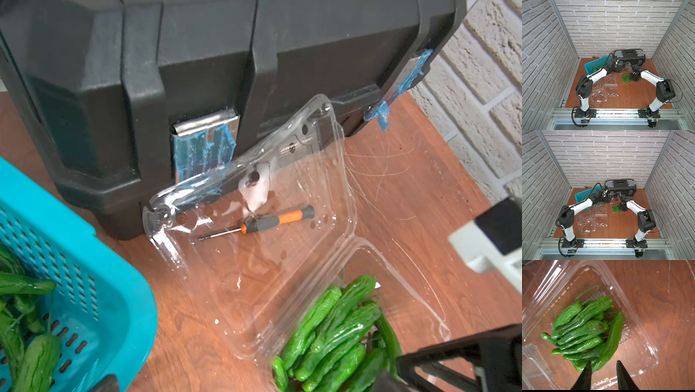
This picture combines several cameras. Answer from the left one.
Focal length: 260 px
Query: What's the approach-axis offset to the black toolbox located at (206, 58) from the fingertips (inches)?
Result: 3.2 in more.
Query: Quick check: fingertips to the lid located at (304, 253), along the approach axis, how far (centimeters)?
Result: Looks like 19.1 cm.
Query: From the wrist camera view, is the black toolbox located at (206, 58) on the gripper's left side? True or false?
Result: True.
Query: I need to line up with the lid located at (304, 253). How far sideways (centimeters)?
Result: Roughly 6.1 cm right for the lid located at (304, 253).
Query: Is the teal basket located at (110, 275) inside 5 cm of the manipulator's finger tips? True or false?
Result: False.
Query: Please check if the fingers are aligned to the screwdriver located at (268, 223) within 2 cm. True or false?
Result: False.
